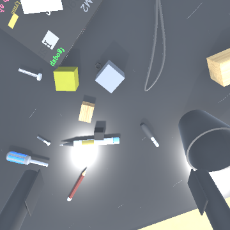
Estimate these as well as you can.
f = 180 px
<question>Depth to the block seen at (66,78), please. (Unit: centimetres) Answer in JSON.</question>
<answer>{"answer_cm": 28.2}</answer>
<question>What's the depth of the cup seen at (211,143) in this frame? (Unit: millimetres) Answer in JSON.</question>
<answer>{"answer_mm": 337}</answer>
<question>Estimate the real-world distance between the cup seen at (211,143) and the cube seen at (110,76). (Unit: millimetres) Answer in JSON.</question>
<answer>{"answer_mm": 225}</answer>
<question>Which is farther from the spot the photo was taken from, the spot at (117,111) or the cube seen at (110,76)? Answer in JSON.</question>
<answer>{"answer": "spot at (117,111)"}</answer>
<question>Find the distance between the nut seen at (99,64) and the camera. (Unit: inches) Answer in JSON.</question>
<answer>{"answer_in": 11.7}</answer>
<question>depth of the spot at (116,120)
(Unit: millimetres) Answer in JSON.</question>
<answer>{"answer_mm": 353}</answer>
